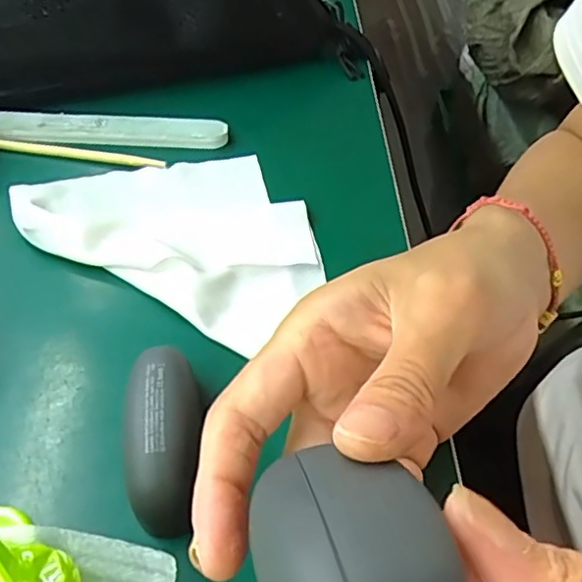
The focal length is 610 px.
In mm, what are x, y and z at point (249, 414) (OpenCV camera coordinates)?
(-12, 36, 175)

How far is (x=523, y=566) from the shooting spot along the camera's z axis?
0.130m

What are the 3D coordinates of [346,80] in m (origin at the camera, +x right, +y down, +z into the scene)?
(0.037, -0.138, 0.412)

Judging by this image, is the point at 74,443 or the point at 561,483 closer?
the point at 74,443

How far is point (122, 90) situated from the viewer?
0.394 meters

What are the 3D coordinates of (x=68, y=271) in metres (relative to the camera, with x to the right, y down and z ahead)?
(-0.104, -0.009, 0.286)

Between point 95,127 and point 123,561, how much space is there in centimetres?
26.4

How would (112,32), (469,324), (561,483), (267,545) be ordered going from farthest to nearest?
1. (112,32)
2. (561,483)
3. (469,324)
4. (267,545)

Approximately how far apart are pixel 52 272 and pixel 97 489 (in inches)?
4.66

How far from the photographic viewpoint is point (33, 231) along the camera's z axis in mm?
291

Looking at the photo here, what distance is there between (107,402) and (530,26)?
1109mm

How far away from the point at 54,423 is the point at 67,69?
23.6 cm

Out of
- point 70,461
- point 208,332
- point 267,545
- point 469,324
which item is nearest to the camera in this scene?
point 267,545

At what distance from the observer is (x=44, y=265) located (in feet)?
0.953

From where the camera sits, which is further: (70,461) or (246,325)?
(246,325)

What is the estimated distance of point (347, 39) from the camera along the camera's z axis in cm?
42.6

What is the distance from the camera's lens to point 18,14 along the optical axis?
0.363 metres

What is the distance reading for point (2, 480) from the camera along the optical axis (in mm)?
216

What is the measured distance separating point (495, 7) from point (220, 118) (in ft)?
3.297

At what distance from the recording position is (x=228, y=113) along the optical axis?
1.214 feet

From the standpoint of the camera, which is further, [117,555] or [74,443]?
[74,443]

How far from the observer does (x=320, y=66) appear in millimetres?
422

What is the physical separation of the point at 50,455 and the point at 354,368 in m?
0.118
